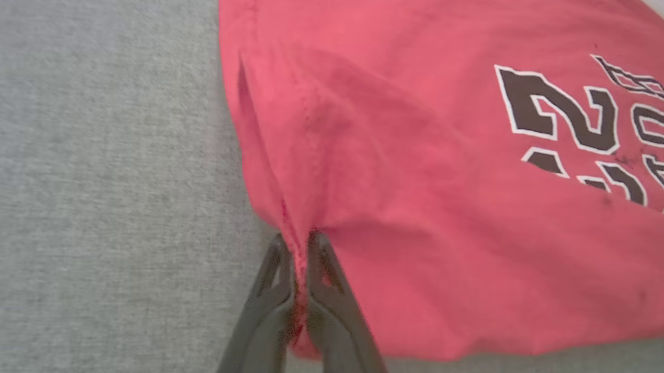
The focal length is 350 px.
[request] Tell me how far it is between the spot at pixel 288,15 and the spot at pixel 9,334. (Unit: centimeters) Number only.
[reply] 17.0
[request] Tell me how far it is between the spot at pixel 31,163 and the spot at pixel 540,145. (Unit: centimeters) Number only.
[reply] 22.3
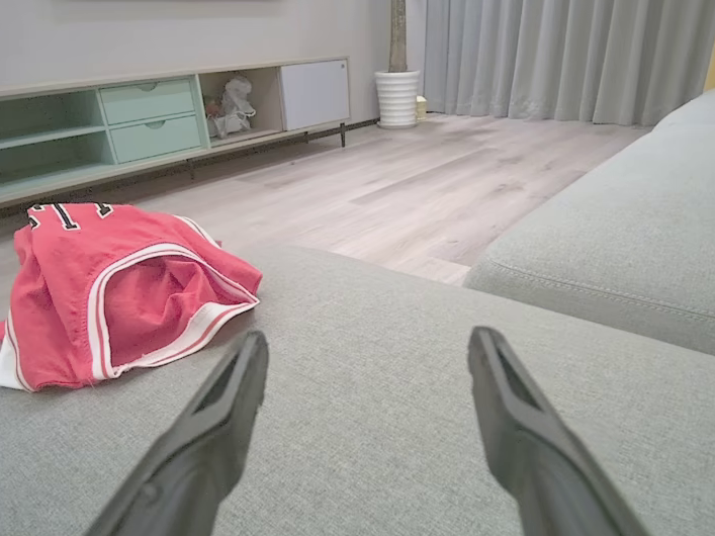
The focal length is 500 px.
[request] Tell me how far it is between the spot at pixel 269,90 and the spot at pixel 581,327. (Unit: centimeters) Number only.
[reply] 257.3
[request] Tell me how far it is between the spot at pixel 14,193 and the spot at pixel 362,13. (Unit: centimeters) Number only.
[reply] 257.1
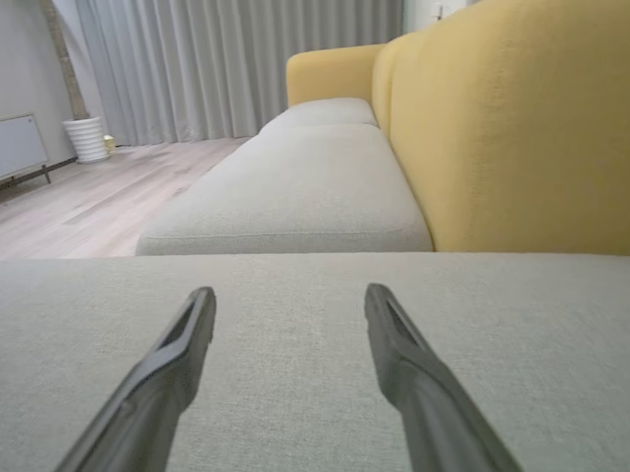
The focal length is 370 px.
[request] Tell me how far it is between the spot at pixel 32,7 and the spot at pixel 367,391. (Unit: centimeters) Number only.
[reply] 416.1
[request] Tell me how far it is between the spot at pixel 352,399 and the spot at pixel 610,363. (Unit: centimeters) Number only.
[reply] 19.5
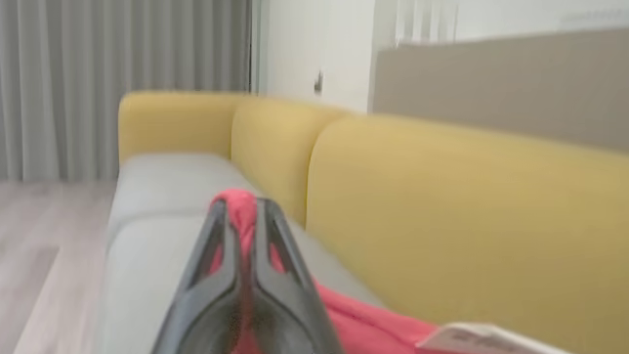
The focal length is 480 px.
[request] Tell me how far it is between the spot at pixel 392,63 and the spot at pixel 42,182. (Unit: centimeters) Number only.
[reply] 275.3
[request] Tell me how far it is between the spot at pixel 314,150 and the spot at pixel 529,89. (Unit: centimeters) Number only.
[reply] 63.6
